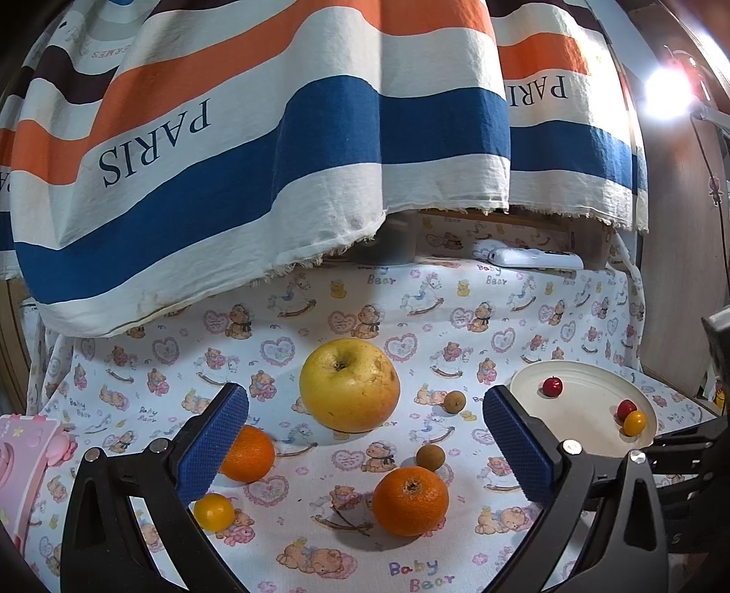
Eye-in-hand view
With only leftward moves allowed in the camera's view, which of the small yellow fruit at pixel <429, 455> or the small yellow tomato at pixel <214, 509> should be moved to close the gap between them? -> The small yellow fruit.
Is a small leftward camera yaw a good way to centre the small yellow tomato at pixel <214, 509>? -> Yes.
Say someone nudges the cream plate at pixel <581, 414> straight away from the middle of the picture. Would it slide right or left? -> Right.
